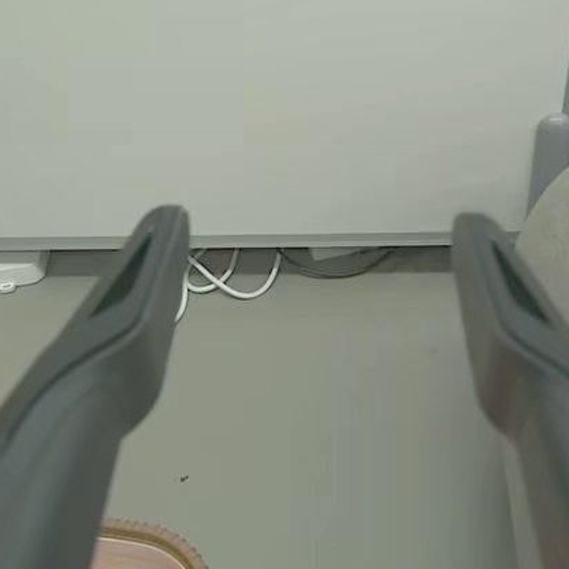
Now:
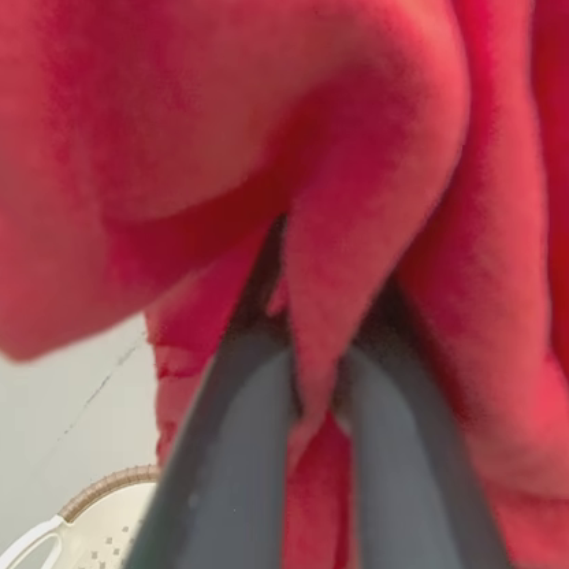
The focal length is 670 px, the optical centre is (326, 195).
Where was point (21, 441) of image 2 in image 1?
out of view
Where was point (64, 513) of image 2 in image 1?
out of view
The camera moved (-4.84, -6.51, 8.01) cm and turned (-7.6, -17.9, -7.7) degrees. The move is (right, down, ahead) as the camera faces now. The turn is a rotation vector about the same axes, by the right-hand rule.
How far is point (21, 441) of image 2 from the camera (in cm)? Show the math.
Match in image 1: out of view, so can't triangulate
Estimated depth: about 67.7 cm
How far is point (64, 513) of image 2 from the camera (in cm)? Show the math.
Match in image 1: out of view, so can't triangulate
Estimated depth: about 44.5 cm
